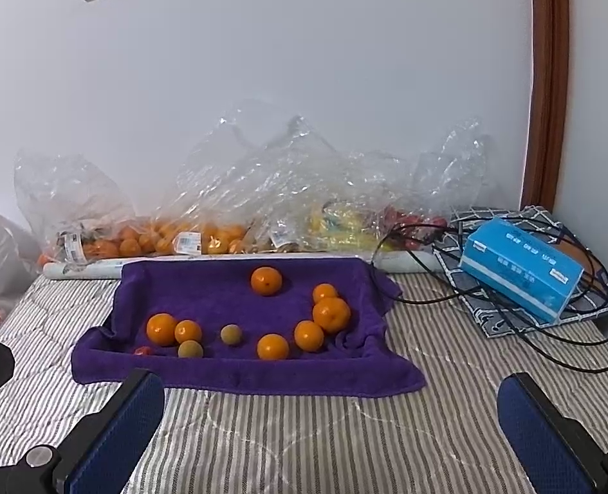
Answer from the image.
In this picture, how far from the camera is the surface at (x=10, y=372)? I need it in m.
0.145 m.

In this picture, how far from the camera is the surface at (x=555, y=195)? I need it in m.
0.659 m.

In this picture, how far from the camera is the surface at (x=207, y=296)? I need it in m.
0.543 m.

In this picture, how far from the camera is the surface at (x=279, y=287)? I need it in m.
0.536 m.

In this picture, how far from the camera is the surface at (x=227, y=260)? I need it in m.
0.567 m.

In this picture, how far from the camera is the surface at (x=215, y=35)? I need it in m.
0.583 m.

